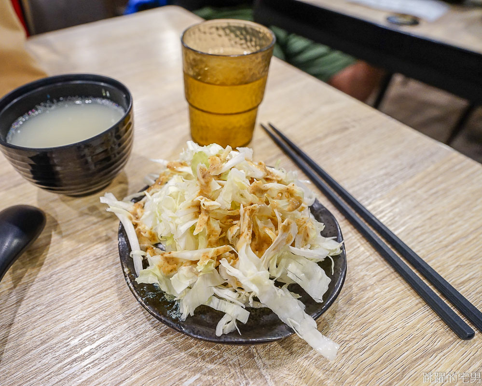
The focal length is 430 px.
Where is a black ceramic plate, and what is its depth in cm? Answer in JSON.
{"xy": [259, 318], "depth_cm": 23.2}
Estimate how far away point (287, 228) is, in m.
0.25
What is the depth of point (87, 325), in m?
0.25
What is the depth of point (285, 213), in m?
0.26
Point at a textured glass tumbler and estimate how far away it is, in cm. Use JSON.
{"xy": [225, 78], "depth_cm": 32.1}
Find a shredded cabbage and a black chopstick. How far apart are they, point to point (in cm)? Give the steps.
Shredded cabbage: at (229, 238), depth: about 25.0 cm
Black chopstick: at (384, 250), depth: about 28.3 cm
Offset in the image plane: about 10.2 cm
Depth offset = 28.3 - 25.0 = 3.3 cm
Total distance = sqrt(offset in the image plane^2 + depth offset^2) = sqrt(10.2^2 + 3.3^2) = 10.7 cm
